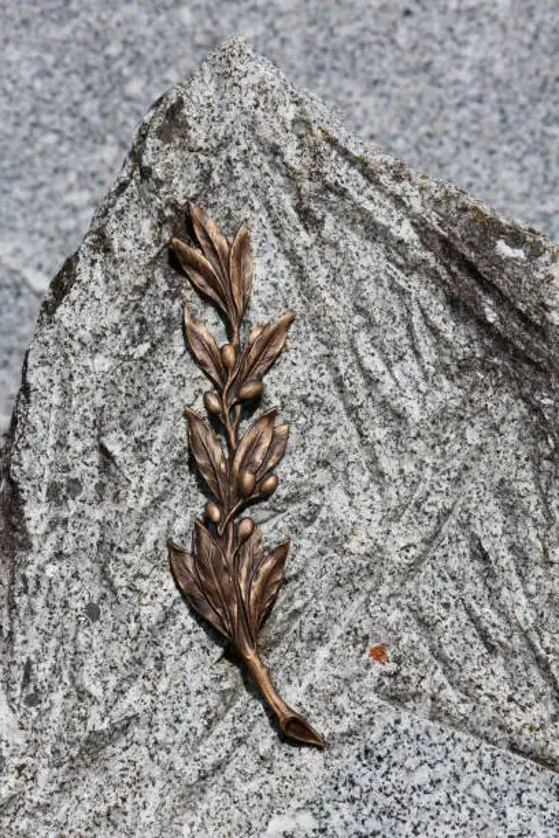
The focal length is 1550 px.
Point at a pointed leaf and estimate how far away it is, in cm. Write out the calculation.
Pixel: (214, 575)
Endpoints: (197, 521), (232, 633)
Span in pixels = sqrt((232 - 197)^2 + (633 - 521)^2) = 117 px
Physical span ≈ 6.3 cm
Depth = focal length * physical span / span in pixels = 1550 * 6.3 / 117 = 83.5 cm
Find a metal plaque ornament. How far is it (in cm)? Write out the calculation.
Pixel: (239, 467)
Endpoints: (193, 204), (292, 738)
Span in pixels = sqrt((292 - 193)^2 + (738 - 204)^2) = 543 px
Physical span ≈ 29.2 cm
Depth = focal length * physical span / span in pixels = 1550 * 29.2 / 543 = 83.4 cm
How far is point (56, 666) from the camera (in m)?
0.830
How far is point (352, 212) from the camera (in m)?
0.853
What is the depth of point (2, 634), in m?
0.838
